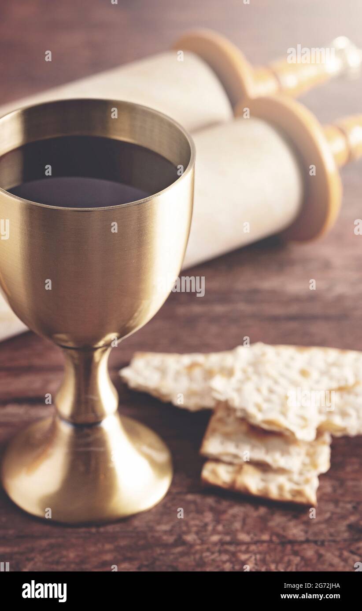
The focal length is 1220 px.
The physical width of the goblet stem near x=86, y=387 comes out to 2 centimeters.
